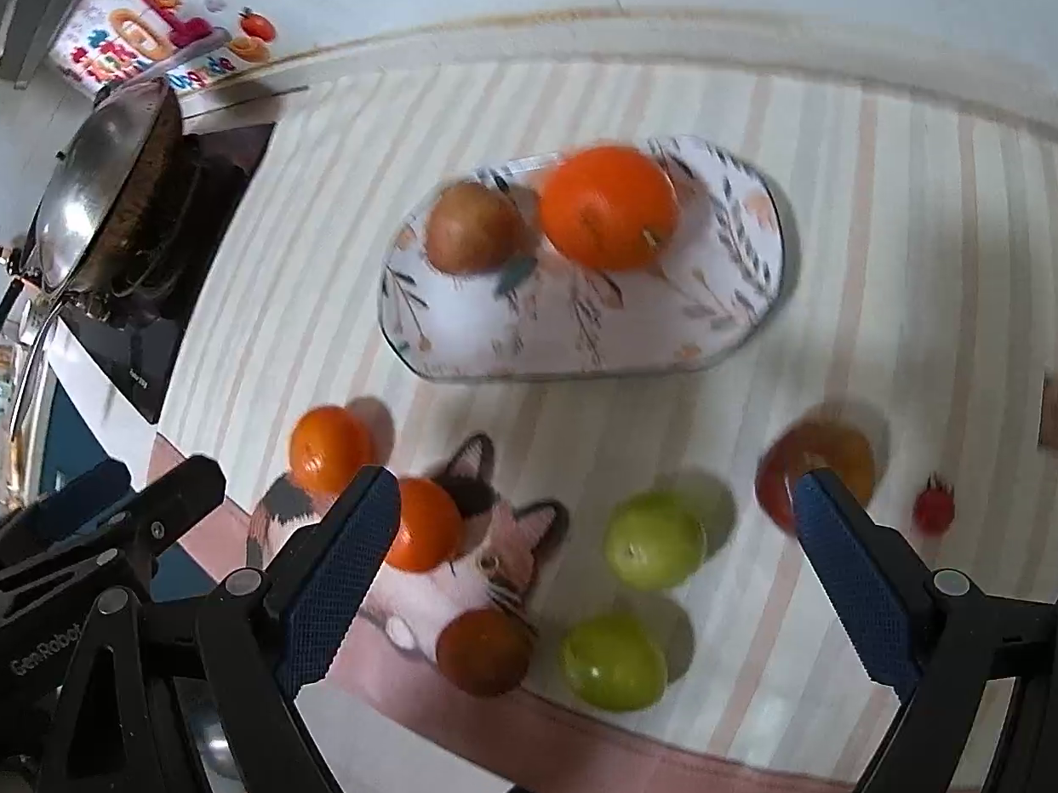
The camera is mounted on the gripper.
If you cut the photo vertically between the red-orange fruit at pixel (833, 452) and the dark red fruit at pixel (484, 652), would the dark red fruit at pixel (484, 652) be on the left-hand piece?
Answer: Yes
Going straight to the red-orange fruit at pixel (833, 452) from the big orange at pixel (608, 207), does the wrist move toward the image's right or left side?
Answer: Right
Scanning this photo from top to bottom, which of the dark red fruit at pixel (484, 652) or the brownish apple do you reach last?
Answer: The dark red fruit
